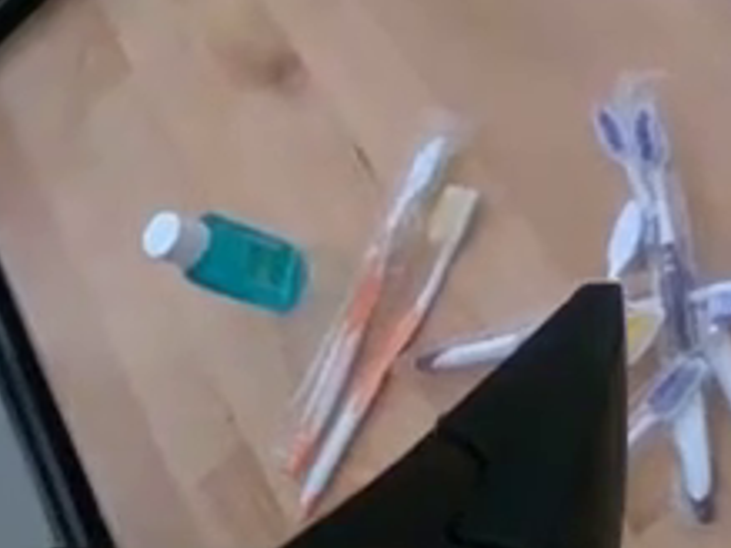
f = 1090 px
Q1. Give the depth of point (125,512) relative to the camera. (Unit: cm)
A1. ~64.0 centimeters.

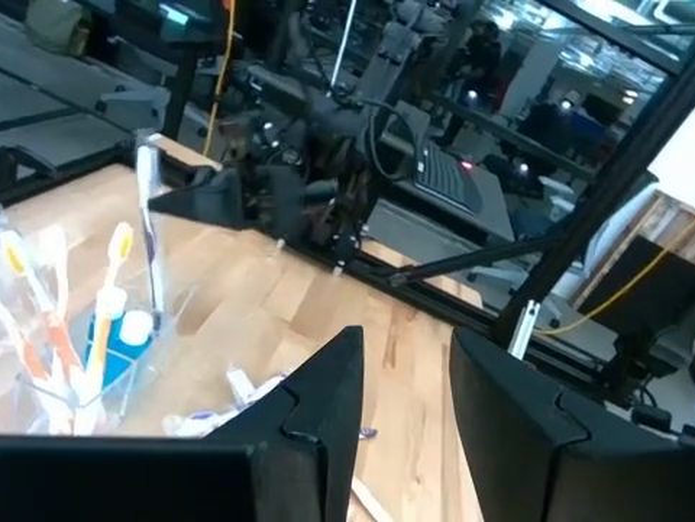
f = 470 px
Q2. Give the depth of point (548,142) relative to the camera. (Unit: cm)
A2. ~350.6 centimeters.

